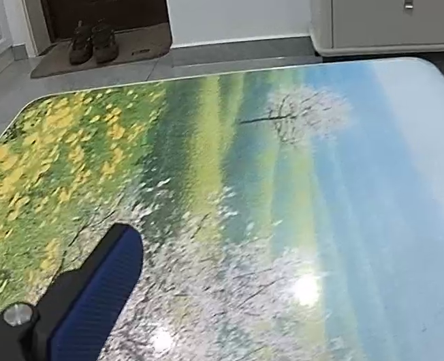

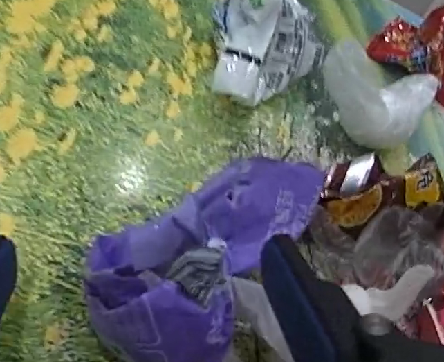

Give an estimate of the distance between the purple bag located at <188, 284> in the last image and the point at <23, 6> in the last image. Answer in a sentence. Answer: It's about 0.177 m.
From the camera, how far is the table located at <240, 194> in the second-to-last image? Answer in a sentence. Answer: That's 0.356 m.
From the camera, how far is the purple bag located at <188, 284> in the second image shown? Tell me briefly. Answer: Approximately 0.104 m.
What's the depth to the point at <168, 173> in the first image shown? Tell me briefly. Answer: Looks like 0.395 m.
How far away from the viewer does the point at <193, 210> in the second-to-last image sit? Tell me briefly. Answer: 0.349 m from the camera.
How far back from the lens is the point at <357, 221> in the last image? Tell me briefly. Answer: Estimated at 0.164 m.
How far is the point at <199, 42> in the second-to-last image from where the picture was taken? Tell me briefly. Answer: Roughly 1.752 m.
